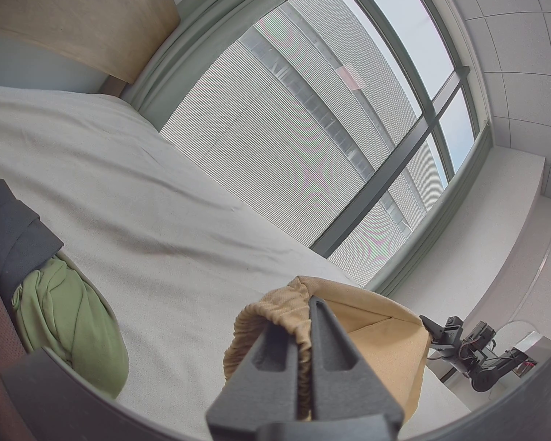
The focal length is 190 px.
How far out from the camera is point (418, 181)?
144.5cm

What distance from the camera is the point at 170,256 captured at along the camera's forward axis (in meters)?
0.32

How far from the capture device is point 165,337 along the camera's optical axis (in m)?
0.20

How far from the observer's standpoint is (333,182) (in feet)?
4.35

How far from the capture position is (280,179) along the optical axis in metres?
1.20

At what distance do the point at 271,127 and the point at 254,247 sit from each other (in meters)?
0.76

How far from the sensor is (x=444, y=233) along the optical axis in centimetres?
163.1

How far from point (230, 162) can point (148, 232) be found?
832 mm

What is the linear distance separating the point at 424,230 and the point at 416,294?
691mm

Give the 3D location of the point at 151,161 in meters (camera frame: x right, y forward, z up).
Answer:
(-0.394, 0.525, 0.174)

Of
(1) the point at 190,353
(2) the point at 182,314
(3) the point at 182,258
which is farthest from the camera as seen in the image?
(3) the point at 182,258

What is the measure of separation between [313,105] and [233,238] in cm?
97.1

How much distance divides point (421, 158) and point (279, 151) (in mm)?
1342

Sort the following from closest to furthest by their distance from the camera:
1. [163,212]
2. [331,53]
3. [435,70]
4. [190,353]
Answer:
[190,353]
[163,212]
[331,53]
[435,70]

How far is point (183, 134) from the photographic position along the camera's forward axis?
3.042 feet

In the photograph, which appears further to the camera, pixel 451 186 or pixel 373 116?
pixel 451 186

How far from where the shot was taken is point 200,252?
0.39 m

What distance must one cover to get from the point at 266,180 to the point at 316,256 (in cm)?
59.9

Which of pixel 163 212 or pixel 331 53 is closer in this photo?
pixel 163 212

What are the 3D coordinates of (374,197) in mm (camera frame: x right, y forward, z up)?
(760, 1323, 165)

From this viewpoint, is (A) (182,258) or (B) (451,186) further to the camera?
(B) (451,186)

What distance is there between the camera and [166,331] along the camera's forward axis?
209 millimetres

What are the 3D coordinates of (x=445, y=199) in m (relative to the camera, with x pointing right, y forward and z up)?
(1.712, 1.452, 0.171)
